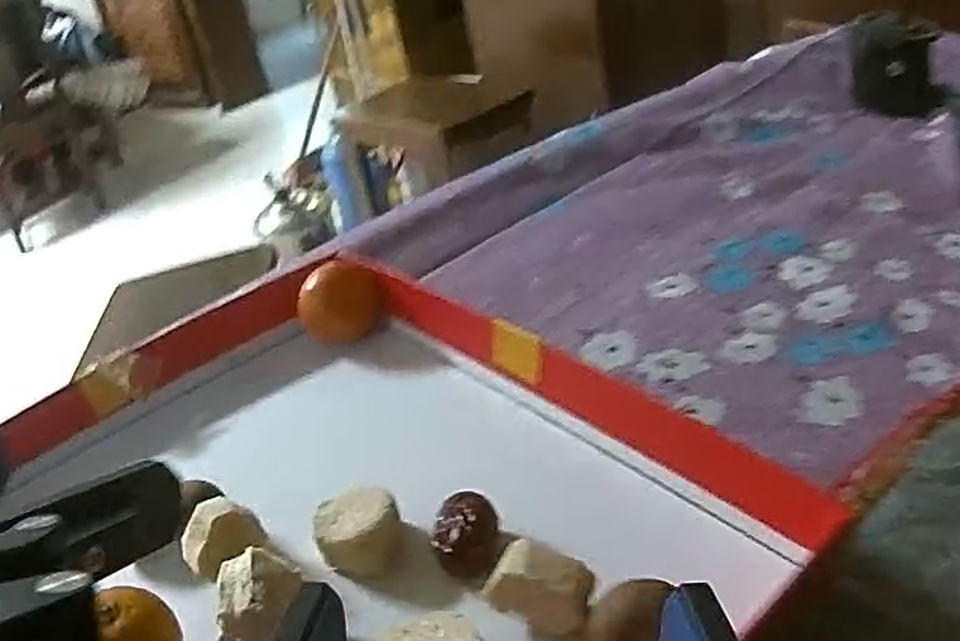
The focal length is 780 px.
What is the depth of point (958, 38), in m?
0.556
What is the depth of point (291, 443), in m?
0.282
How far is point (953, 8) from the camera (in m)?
1.008
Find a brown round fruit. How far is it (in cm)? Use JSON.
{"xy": [340, 304], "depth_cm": 32.4}
